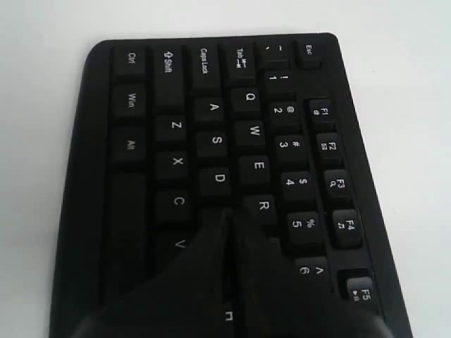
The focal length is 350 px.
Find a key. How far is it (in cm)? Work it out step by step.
Pixel: (168, 63)
Endpoints: (153, 80), (183, 79)
Apparent size = sqrt((183 - 153)**2 + (80 - 79)**2) = 30 px
Actual size ~ 1.5 cm
Depth = focal length * actual size / apparent size = 350 * 1.5 / 30 = 17.5 cm
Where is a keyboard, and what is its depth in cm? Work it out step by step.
Pixel: (192, 126)
Endpoints: (65, 185), (373, 185)
Apparent size = 373 - 65 = 308 px
Actual size ~ 14.3 cm
Depth = focal length * actual size / apparent size = 350 * 14.3 / 308 = 16.2 cm
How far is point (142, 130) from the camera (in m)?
0.164
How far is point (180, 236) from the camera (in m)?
0.147
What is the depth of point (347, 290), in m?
0.142
